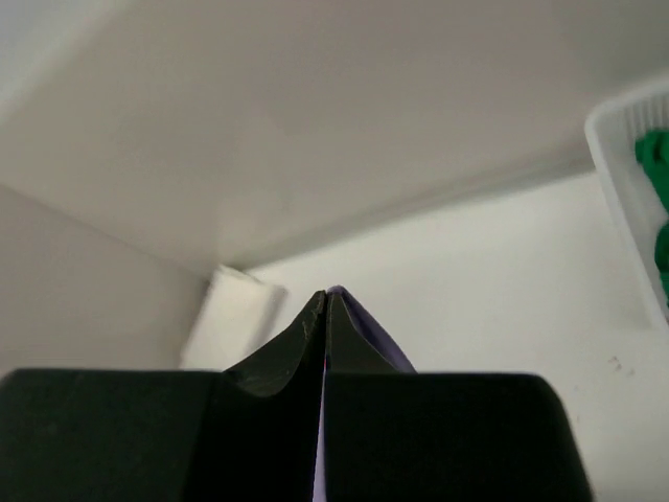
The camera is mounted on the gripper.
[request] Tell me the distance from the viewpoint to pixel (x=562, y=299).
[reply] ~0.578 m.
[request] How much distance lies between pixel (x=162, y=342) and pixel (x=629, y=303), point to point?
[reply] ~0.907 m.
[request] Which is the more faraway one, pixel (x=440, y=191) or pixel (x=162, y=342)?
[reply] Pixel (x=162, y=342).
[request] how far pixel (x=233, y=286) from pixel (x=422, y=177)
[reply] ~0.496 m.
